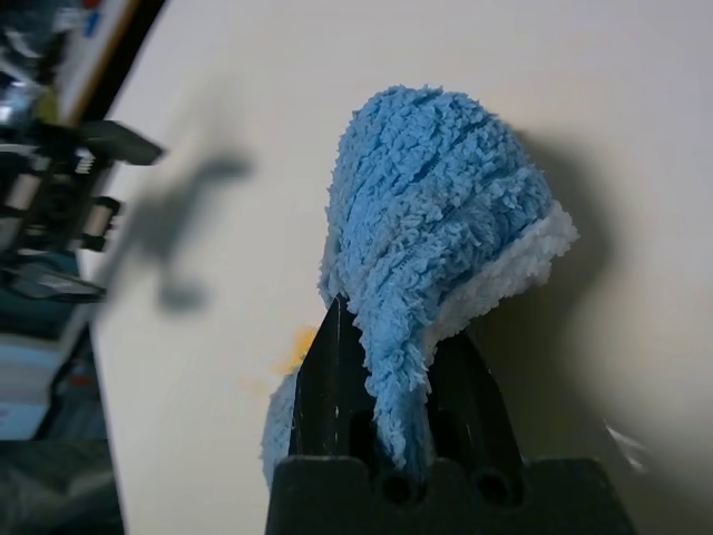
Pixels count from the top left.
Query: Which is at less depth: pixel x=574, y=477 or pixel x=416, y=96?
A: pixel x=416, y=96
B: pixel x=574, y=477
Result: B
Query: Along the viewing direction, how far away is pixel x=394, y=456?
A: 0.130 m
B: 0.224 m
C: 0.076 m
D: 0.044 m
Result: C
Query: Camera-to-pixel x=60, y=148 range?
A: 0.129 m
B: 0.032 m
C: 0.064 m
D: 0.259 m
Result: D
